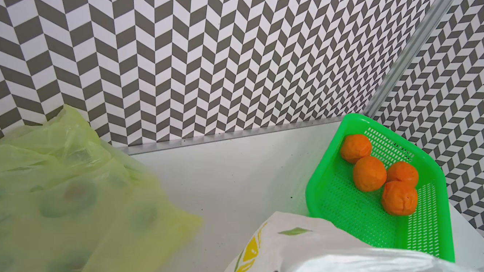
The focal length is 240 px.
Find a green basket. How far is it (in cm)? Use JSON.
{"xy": [420, 231], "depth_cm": 48.6}
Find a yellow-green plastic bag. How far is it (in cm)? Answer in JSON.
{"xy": [41, 222], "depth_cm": 31.3}
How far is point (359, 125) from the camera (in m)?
0.590
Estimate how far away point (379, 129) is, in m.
0.589
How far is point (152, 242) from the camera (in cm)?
35.4
